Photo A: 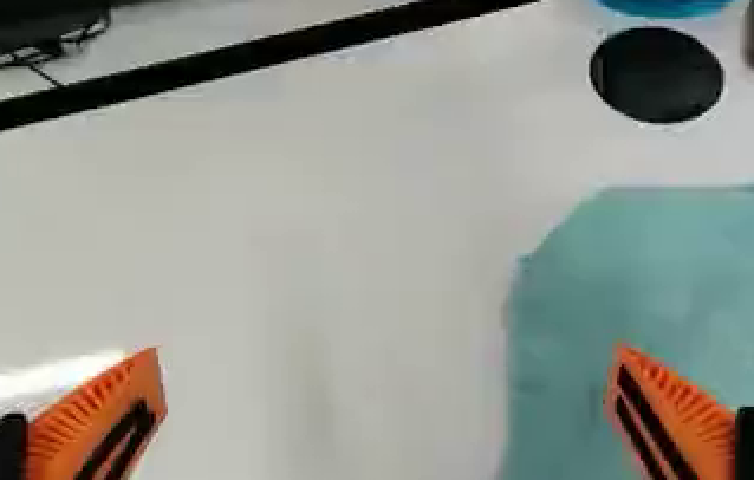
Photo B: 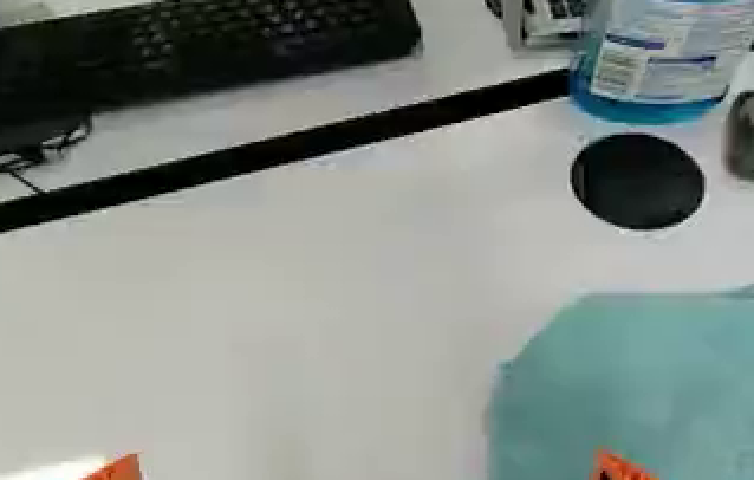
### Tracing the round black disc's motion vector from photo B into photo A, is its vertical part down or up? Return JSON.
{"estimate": "up"}

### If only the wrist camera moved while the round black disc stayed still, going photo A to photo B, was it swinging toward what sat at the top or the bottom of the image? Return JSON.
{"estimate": "the top"}

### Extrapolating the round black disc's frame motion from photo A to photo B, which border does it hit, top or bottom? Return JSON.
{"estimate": "bottom"}

